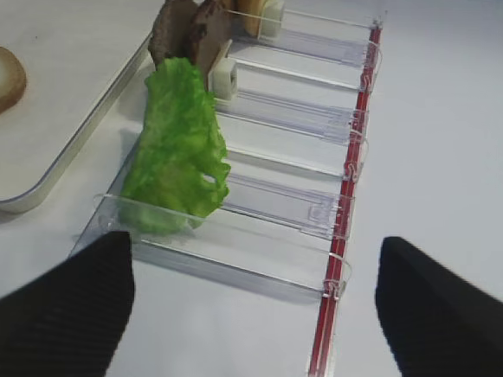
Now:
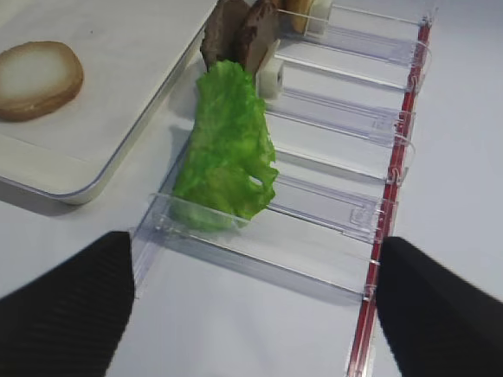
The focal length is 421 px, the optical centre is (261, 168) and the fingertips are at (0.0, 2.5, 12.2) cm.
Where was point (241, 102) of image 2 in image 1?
[189, 96]
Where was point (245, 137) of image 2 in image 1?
[195, 133]
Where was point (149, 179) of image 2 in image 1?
[97, 184]
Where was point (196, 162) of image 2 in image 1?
[144, 160]
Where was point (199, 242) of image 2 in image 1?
[152, 247]
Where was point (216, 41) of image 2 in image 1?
[164, 40]
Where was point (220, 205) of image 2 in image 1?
[171, 204]
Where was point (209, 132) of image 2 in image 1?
[158, 130]
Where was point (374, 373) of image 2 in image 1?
[335, 372]
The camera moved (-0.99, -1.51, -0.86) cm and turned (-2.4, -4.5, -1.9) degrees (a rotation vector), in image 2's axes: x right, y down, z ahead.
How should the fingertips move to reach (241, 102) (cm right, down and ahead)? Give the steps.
Match in image 1: (189, 96)
Lens distortion: small
With the camera's turn undone = (189, 96) rotated by (2.4, 4.5, 1.9) degrees = (225, 77)
Disparity in y = 77 − 102 = -25 px
Pixels from centre = 77 − 168 = -91 px
Depth = (focal length × move down − pixels from centre × move ahead) / disparity = (421 × (-1.51) − (-91) × (-0.86)) / (-25) = (-635.71 − 78.26) / (-25) = -713.97 / (-25) = 28.6 cm
Right of the camera = (x − centre x) × depth / focal length = (241 − 261) × 28.6 / 421 = -1.4 cm
Down from the camera = (y − centre y) × depth / focal length = (102 − 168) × 28.6 / 421 = -4.5 cm
Offset = (right, down, depth) − fingertips = (-1.4, -4.5, 28.6) − (0.0, 2.5, 12.2) = (-1.4, -7.0, 16.4) cm
Between the fingers? no
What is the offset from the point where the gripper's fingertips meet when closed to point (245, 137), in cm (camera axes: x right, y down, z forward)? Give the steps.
Match in image 1: (195, 133)
Lens distortion: small
With the camera's turn undone = (195, 133) rotated by (2.4, 4.5, 1.9) degrees = (230, 114)
Disparity in y = 114 − 137 = -23 px
Pixels from centre = 114 − 168 = -54 px
Depth = (focal length × move down − pixels from centre × move ahead) / disparity = (421 × (-1.51) − (-54) × (-0.86)) / (-23) = (-635.71 − 46.44) / (-23) = -682.15 / (-23) = 29.7 cm
Right of the camera = (x − centre x) × depth / focal length = (245 − 261) × 29.7 / 421 = -1.1 cm
Down from the camera = (y − centre y) × depth / focal length = (137 − 168) × 29.7 / 421 = -2.2 cm
Offset = (right, down, depth) − fingertips = (-1.1, -2.2, 29.7) − (0.0, 2.5, 12.2) = (-1.1, -4.7, 17.5) cm
Between the fingers? no
